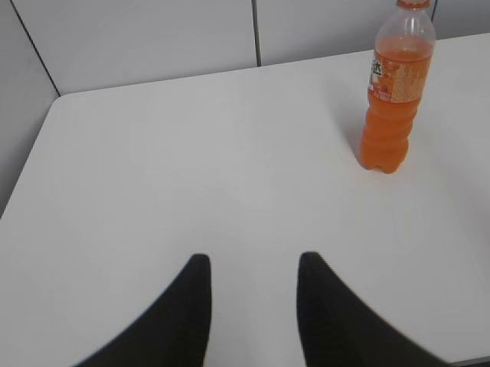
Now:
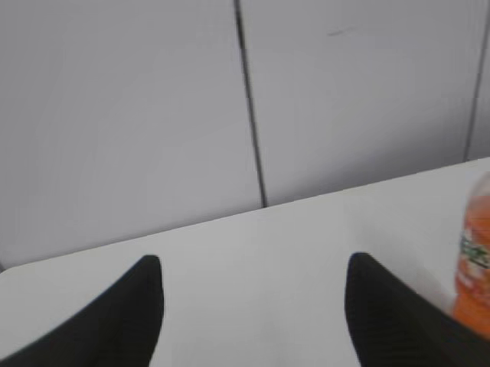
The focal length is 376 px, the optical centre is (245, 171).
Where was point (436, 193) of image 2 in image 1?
hidden
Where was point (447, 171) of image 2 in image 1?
hidden
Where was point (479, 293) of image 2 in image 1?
[376, 92]
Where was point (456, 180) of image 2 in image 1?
hidden
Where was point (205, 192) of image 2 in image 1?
[214, 48]
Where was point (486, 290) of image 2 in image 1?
[379, 89]
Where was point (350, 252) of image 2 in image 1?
[317, 96]
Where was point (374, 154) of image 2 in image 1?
[352, 32]
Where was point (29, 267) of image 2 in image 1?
[79, 91]
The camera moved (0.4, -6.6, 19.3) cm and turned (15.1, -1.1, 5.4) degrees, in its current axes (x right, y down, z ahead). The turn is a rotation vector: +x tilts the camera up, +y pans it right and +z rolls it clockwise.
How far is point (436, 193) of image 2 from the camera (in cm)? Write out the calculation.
Same point in image 1: hidden, so can't triangulate
Estimated depth ≈ 52.2 cm
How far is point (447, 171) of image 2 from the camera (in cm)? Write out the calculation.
Same point in image 1: hidden, so can't triangulate
Estimated depth ≈ 56.3 cm
